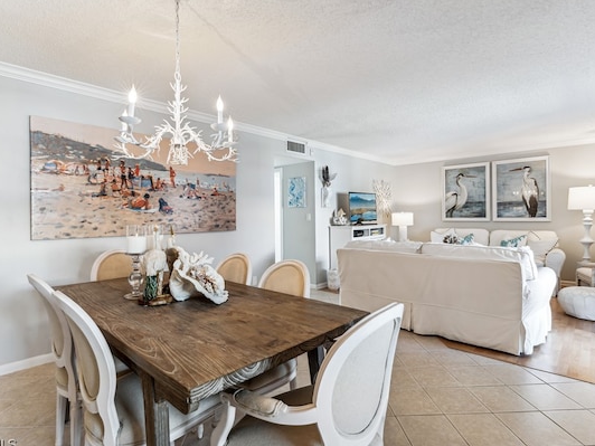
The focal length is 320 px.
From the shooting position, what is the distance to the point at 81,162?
2.79m

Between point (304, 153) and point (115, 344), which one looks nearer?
point (115, 344)

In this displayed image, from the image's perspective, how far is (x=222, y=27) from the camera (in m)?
1.96

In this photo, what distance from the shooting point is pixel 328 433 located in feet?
3.01

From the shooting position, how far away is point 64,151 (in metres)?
2.70

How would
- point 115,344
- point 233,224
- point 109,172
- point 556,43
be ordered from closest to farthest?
point 115,344
point 556,43
point 109,172
point 233,224

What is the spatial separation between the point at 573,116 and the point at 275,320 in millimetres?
4556

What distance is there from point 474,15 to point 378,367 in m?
2.02

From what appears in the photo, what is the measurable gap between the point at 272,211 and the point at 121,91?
2.26 meters

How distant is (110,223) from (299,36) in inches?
90.9

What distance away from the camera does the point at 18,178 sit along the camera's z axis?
2.52m

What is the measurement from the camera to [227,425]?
1.04 meters

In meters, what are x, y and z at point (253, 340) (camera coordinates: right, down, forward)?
(-0.17, 0.44, 1.22)

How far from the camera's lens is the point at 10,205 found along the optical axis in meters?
2.49

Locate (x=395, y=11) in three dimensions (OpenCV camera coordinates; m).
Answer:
(0.56, -1.20, 1.82)

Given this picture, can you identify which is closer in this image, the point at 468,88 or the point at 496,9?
the point at 496,9

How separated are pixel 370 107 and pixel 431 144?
2.34m

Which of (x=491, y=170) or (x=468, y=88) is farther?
(x=491, y=170)

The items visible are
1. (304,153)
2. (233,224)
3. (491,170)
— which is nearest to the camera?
(233,224)

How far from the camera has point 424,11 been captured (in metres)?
1.82

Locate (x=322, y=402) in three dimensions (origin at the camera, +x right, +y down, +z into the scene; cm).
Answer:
(7, 50, 89)

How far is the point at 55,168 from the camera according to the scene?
2661 mm

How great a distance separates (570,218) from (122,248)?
21.2 ft
